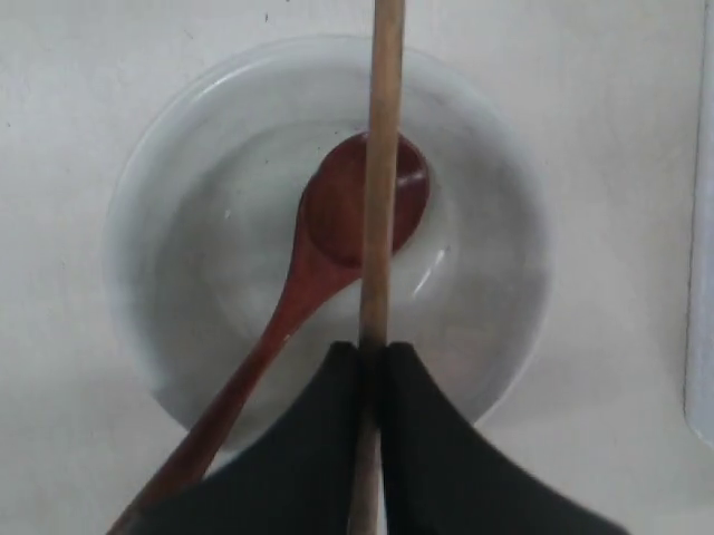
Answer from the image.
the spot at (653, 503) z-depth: 24.8 cm
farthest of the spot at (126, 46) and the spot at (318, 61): the spot at (126, 46)
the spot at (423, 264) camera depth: 20.8 cm
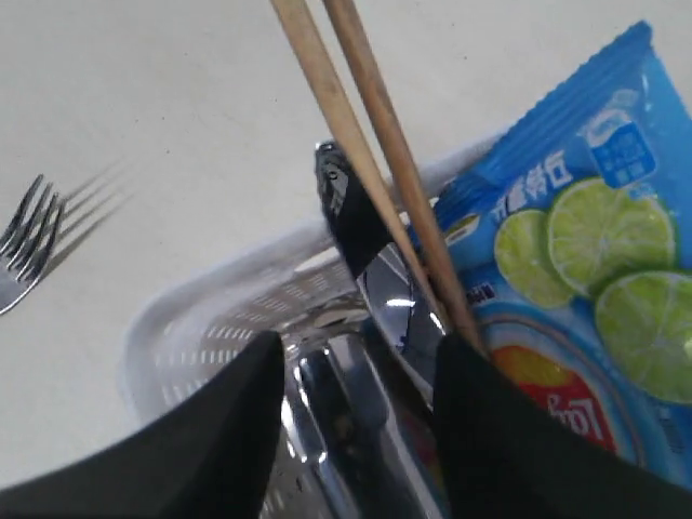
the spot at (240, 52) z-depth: 23.7 cm
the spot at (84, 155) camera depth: 23.0 cm
